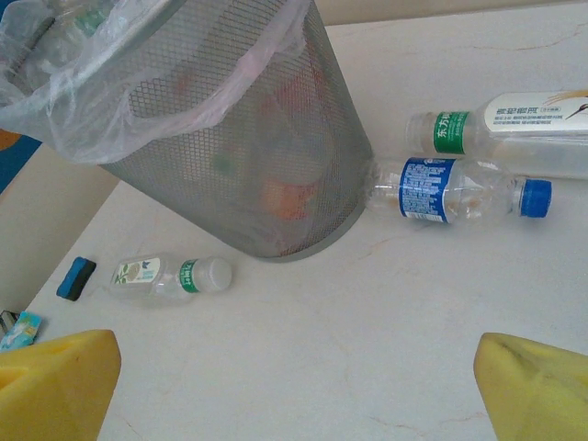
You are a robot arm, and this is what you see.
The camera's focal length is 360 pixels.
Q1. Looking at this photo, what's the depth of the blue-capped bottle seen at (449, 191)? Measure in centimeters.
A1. around 30.0 cm

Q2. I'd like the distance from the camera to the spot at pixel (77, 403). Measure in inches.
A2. around 3.1 in

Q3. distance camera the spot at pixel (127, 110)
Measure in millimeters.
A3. around 212 mm

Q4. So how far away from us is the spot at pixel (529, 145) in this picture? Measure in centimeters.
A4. around 29.4 cm

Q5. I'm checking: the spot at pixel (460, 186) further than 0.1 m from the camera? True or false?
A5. true

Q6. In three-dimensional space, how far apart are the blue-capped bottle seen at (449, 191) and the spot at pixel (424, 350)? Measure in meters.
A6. around 0.134 m

